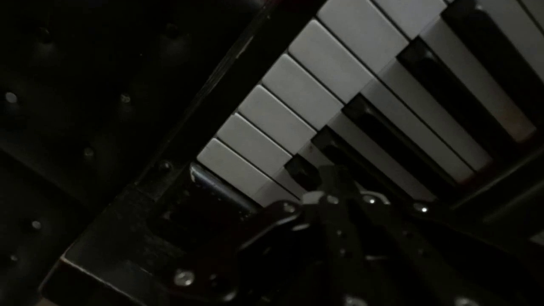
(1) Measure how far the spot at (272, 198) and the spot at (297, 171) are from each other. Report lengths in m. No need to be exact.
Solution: ~0.03 m
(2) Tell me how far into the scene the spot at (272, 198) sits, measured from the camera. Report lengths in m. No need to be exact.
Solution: ~0.22 m
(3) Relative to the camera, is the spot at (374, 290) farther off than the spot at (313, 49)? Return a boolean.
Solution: False
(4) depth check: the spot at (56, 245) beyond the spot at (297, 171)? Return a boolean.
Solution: True
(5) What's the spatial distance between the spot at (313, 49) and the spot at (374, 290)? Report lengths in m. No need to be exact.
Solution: ~0.13 m
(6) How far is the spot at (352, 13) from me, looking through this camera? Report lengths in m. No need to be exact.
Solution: ~0.16 m
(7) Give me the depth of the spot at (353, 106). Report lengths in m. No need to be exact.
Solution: ~0.18 m
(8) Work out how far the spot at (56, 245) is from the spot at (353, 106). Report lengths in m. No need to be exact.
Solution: ~0.73 m
